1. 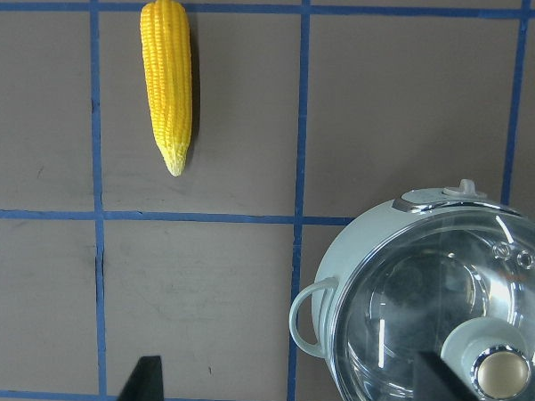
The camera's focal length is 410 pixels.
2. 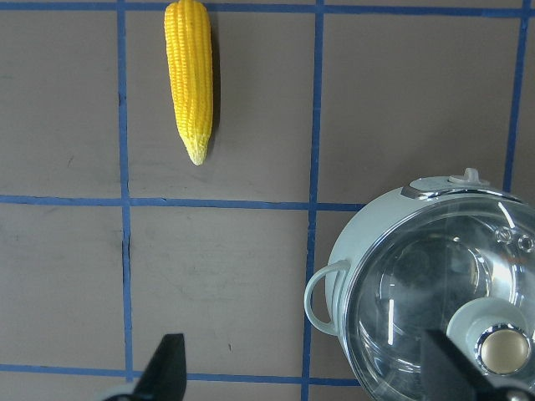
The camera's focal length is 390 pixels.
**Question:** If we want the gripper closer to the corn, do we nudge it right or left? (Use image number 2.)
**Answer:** left

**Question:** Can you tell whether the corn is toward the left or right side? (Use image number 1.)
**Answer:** left

